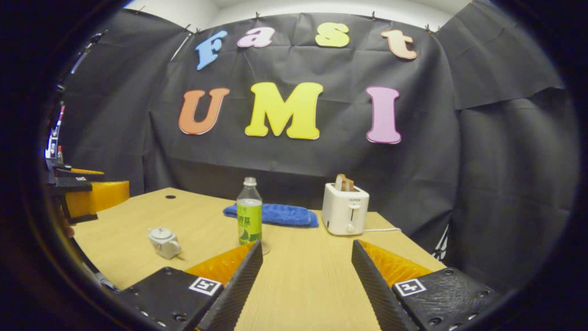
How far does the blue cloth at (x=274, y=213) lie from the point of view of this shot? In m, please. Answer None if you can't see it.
roughly 0.661 m
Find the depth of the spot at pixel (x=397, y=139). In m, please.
roughly 0.697 m
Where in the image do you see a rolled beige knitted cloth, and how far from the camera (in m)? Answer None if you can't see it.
None
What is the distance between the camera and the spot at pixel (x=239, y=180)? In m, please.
roughly 0.839 m
